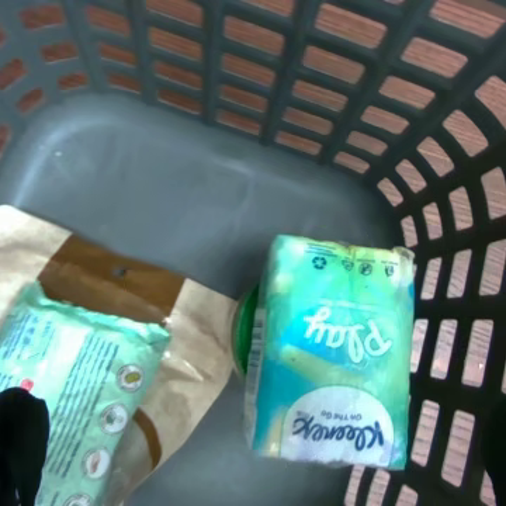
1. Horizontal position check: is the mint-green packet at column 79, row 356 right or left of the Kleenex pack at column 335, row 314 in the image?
Left
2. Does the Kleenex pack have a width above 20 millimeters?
Yes
